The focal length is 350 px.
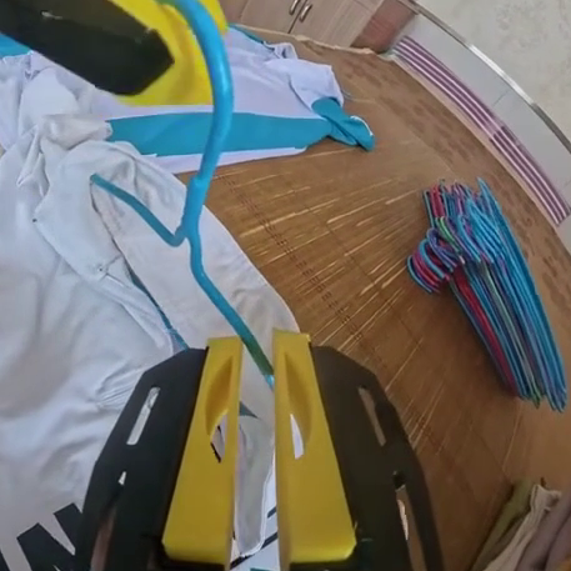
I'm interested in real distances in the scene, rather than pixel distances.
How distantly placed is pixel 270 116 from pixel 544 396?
83.8 centimetres

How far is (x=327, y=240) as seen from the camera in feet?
2.028

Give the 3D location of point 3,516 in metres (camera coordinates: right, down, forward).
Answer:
(-0.238, 0.185, 0.188)

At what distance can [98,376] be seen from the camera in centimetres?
31.0

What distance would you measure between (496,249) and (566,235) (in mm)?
2034

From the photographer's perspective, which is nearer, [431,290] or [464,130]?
[431,290]

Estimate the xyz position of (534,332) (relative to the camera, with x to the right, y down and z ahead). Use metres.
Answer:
(0.483, 0.074, 0.581)

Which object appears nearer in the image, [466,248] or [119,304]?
[119,304]

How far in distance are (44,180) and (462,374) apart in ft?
2.509

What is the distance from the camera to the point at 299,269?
541 millimetres

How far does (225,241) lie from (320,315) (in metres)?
0.172

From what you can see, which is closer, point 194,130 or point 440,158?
point 194,130

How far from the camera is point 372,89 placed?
4.712 feet

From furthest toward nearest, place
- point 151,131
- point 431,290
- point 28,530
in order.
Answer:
point 431,290, point 151,131, point 28,530

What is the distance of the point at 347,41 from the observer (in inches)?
76.44

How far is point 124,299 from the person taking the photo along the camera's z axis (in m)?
0.348

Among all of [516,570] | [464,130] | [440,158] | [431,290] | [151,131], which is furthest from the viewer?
[464,130]

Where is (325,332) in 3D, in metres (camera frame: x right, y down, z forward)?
(0.058, 0.066, 0.495)

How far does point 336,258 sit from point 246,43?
88.1 centimetres

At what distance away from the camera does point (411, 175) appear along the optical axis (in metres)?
1.017

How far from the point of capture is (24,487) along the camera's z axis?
0.217 metres

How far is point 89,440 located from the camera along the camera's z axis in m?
0.277

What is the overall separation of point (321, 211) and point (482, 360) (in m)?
0.470
